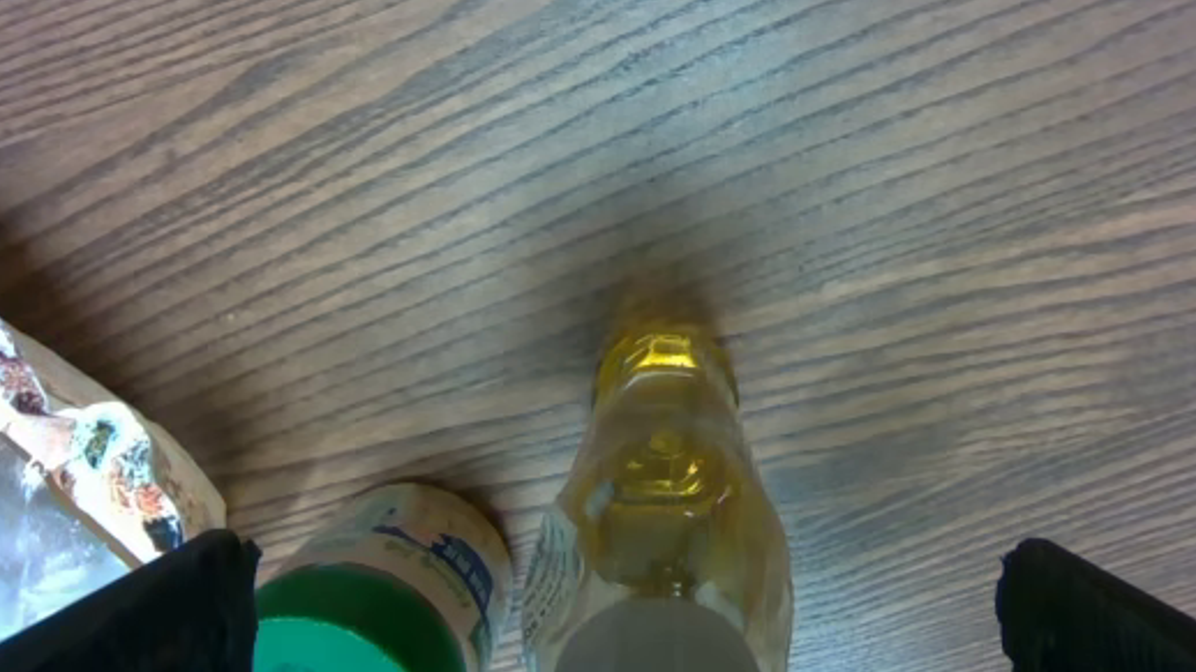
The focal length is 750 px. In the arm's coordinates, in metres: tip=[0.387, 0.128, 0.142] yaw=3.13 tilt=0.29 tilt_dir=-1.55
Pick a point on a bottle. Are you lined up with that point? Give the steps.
Bottle: at (659, 599)
Going straight down, the gripper lands at: (644, 521)
Offset right in the image ≈ 0.002 m
Offset up in the image ≈ -0.006 m
Image right, in the arm's axes = (cos(yaw), sin(yaw)) = (cos(3.13), sin(3.13)) = (-1.000, 0.012)
Image up, in the arm's axes = (-sin(yaw), cos(yaw)) = (-0.012, -1.000)
Move = offset right * image right + offset up * image up = 0.002 * (-1.000, 0.012) + (-0.006) * (-0.012, -1.000) = (-0.002, 0.006) m
Target = tip + move = (0.387, 0.128) + (-0.002, 0.006) = (0.385, 0.134) m
Distance to move = sqrt((-0.002)^2 + 0.006^2) = 0.006 m
Lined up (within 0.02 m)? 0.006 < 0.02, so yes
